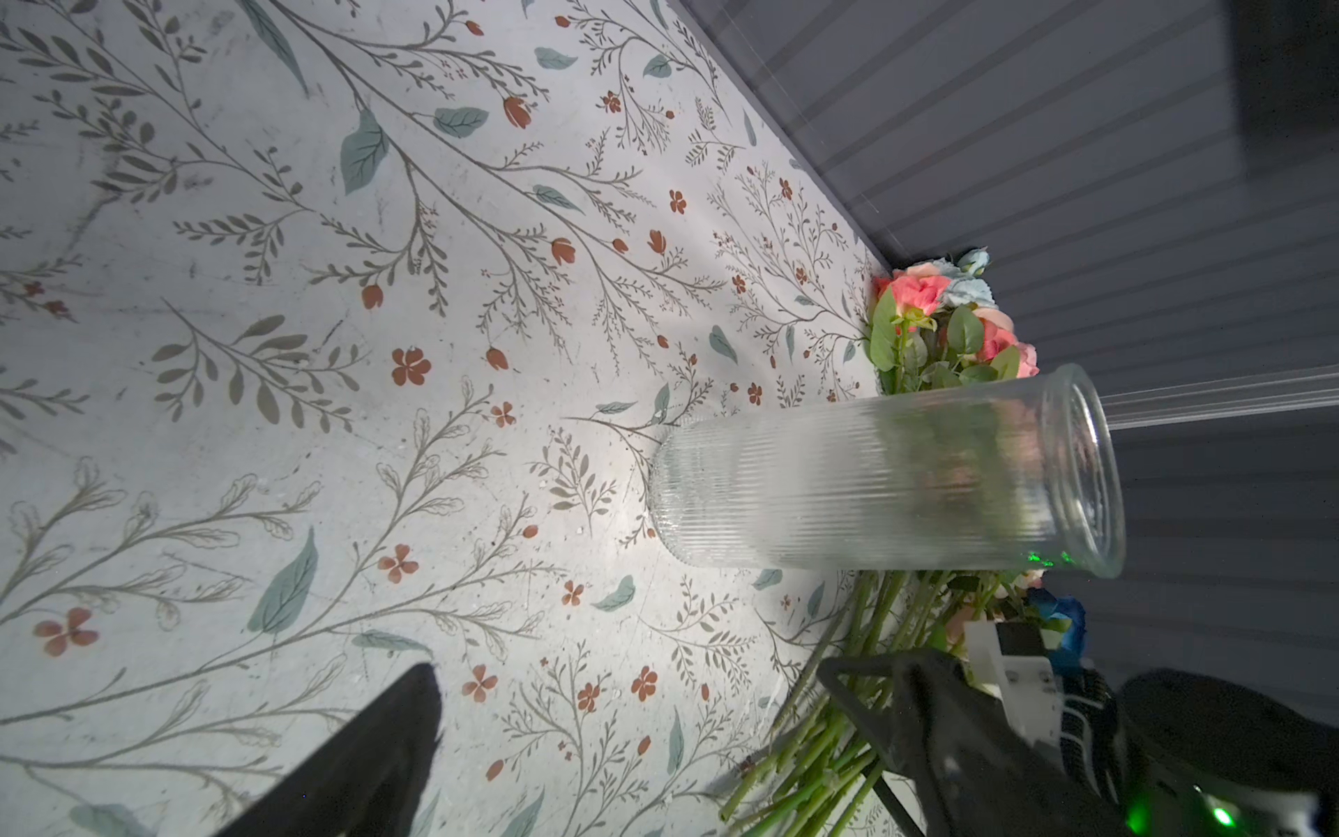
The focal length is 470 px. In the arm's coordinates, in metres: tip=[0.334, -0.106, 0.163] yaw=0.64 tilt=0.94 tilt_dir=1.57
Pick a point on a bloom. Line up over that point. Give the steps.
Bloom: at (481, 684)
Spot straight below the gripper: (449, 611)
Gap right in the picture ≈ 0.017 m
Gap up in the picture ≈ -0.030 m
Picture right, in the arm's axes = (cos(yaw), sin(yaw)) = (cos(0.64), sin(0.64)) = (0.802, 0.597)
Picture up, in the arm's axes = (-sin(yaw), cos(yaw)) = (-0.597, 0.802)
Move = gap right × picture right + gap up × picture up = 0.017 × (0.802, 0.597) + (-0.030) × (-0.597, 0.802) = (0.032, -0.014) m
Goal = tip + move = (0.334, -0.106) + (0.032, -0.014) = (0.366, -0.120) m
Length of the move = √(0.032² + (-0.014)²) = 0.035 m
Lined up to begin with (within 0.02 m)? 0.035 ≥ 0.02, so no
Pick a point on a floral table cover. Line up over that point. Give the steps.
Floral table cover: at (402, 251)
Spot straight below the gripper: (449, 611)
Gap right in the picture ≈ -0.036 m
Gap up in the picture ≈ 0.148 m
Picture right, in the arm's axes = (cos(yaw), sin(yaw)) = (cos(0.64), sin(0.64)) = (0.802, 0.597)
Picture up, in the arm's axes = (-sin(yaw), cos(yaw)) = (-0.597, 0.802)
Move = gap right × picture right + gap up × picture up = -0.036 × (0.802, 0.597) + 0.148 × (-0.597, 0.802) = (-0.117, 0.097) m
Goal = tip + move = (0.334, -0.106) + (-0.117, 0.097) = (0.217, -0.009) m
Length of the move = √((-0.117)² + 0.097²) = 0.152 m
Lined up to begin with (within 0.02 m)? 0.152 ≥ 0.02, so no
